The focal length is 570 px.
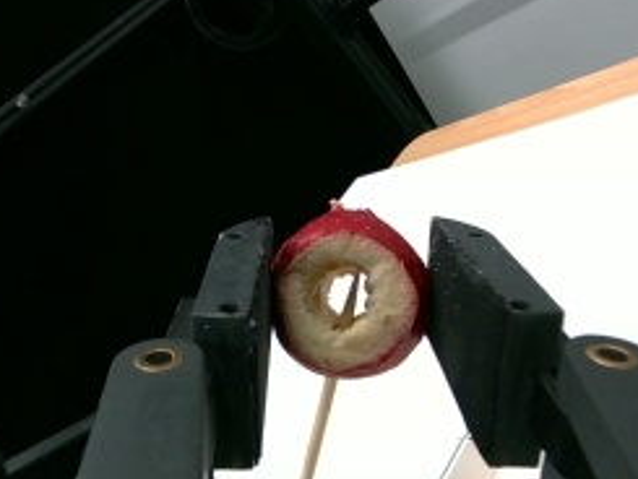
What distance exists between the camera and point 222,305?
0.251 feet

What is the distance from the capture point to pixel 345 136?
5.896ft

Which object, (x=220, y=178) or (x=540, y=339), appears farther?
(x=220, y=178)

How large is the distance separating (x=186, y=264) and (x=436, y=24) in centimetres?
107.9

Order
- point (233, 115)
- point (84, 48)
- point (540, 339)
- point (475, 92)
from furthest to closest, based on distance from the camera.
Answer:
point (475, 92)
point (233, 115)
point (84, 48)
point (540, 339)

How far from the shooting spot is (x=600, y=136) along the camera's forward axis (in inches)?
14.33

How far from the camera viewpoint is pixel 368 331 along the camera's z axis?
9.5 cm

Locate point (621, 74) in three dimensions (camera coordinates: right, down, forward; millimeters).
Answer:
(239, -131, 451)

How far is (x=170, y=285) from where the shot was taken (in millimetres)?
1487

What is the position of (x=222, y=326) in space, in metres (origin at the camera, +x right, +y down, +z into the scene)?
(-0.012, 0.011, 0.073)

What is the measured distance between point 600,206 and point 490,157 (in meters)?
0.150

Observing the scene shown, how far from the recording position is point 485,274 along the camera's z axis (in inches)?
3.16

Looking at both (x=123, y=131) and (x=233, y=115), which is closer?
(x=123, y=131)

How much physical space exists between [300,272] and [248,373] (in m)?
0.026

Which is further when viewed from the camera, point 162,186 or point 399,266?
point 162,186

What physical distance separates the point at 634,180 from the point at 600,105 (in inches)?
4.26

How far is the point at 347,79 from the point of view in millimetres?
1679

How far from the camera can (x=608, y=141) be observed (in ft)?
1.163

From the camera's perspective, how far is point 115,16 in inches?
55.31

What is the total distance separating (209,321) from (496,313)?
3.7 centimetres

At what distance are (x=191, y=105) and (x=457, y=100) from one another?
3.005ft

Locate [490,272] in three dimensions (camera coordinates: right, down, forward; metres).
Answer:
(0.024, 0.005, 0.081)

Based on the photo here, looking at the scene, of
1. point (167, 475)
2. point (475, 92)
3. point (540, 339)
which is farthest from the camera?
point (475, 92)
